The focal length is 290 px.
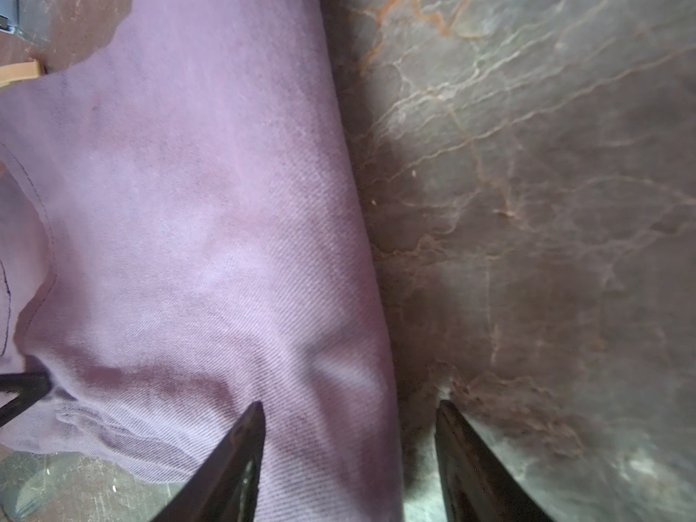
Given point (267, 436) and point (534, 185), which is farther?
point (267, 436)

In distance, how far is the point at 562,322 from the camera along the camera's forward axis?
87 millimetres

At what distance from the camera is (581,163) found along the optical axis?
8.3cm

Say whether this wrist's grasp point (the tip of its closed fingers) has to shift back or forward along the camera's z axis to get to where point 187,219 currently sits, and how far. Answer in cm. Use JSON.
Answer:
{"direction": "forward", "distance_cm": 3.7}

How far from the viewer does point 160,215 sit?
14.3 cm

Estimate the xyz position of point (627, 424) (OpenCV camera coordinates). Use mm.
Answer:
(76, 42, 82)

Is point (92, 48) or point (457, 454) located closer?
point (457, 454)

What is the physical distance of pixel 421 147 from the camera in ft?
0.343

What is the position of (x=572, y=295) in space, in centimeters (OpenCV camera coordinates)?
(6.5, 0.9, 8.6)

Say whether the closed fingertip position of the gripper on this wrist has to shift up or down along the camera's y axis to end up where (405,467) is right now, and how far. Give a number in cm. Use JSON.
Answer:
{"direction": "down", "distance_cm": 2.6}

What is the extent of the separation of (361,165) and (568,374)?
9.4 cm

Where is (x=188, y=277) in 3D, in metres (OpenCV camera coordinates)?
(-0.074, 0.007, 0.136)

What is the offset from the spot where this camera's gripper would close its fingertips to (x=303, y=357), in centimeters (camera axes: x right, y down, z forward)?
(-1.5, -1.4, 1.7)

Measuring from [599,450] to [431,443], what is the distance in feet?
0.160

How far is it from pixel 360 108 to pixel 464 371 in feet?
0.324

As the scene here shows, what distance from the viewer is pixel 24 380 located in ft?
0.657

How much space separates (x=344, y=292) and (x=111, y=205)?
0.154m

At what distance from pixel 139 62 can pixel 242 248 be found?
11.1 cm

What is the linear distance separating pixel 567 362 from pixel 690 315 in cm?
2.9

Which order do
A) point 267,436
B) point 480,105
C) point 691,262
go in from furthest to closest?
point 267,436 → point 480,105 → point 691,262

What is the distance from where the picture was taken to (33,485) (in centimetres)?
33.4

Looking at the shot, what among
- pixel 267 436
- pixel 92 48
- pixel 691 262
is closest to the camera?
pixel 691 262

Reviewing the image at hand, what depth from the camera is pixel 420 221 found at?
106 mm

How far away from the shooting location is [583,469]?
8.7 cm

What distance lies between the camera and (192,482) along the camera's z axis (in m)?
0.065

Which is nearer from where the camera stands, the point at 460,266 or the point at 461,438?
the point at 461,438

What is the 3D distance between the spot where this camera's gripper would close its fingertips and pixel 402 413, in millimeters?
29
